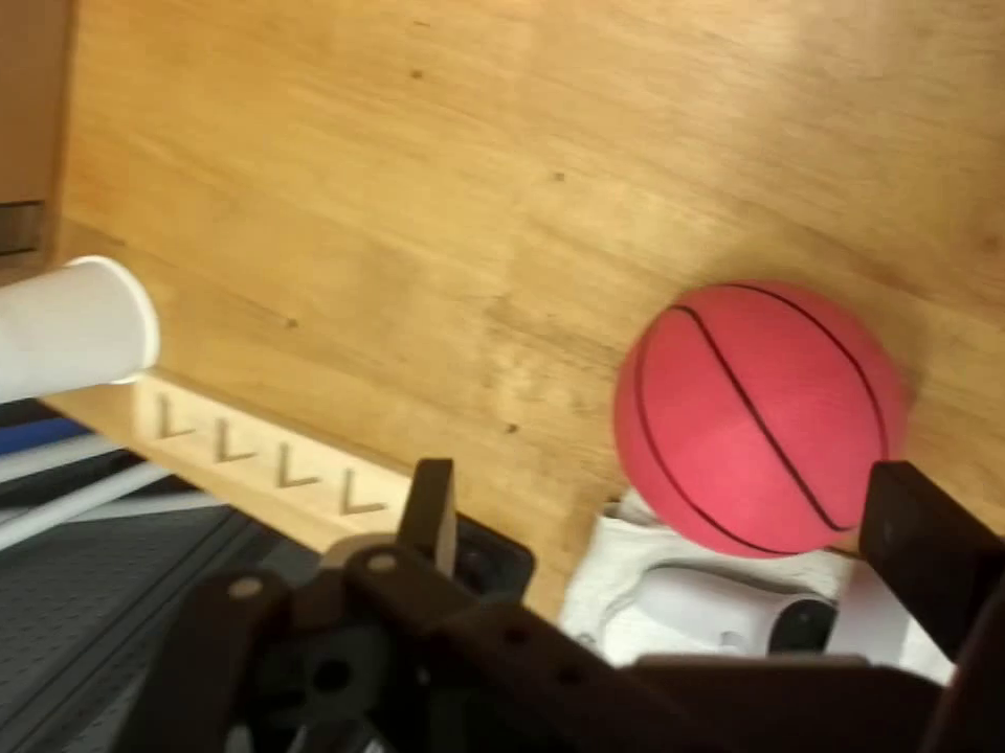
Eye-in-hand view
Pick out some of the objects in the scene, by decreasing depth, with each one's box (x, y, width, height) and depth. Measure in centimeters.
- light wooden strip: [133, 374, 277, 161], 49.9 cm
- white cloth: [560, 490, 392, 192], 42.1 cm
- white plastic device: [634, 566, 199, 91], 39.5 cm
- red basketball: [615, 281, 292, 276], 30.4 cm

